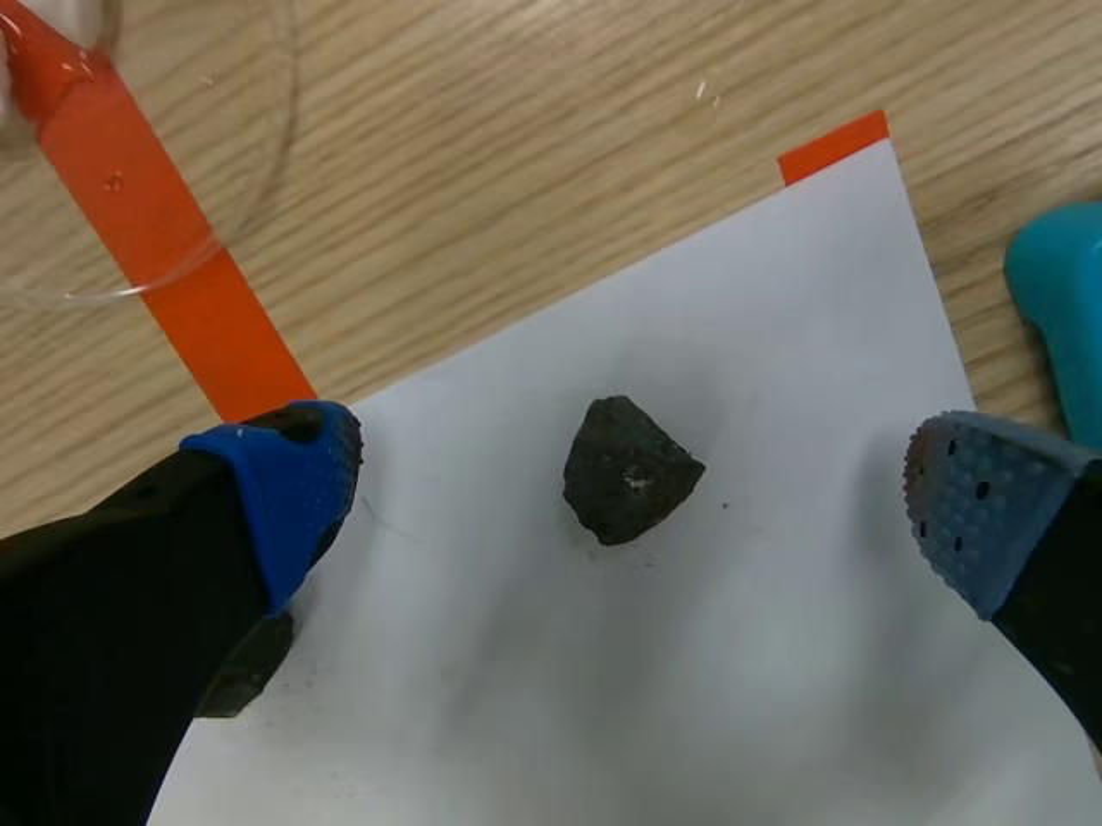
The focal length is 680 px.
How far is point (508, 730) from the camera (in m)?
0.154
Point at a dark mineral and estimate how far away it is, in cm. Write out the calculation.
Pixel: (627, 468)
Edges: (577, 518), (660, 427)
Apparent span = √((660 - 577)² + (518 - 427)²) = 123 px
Actual span ≈ 2.2 cm
Distance = focal length × actual span / apparent span = 680 × 2.2 / 123 = 12.2 cm
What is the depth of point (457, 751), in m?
0.156
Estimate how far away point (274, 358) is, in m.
0.130
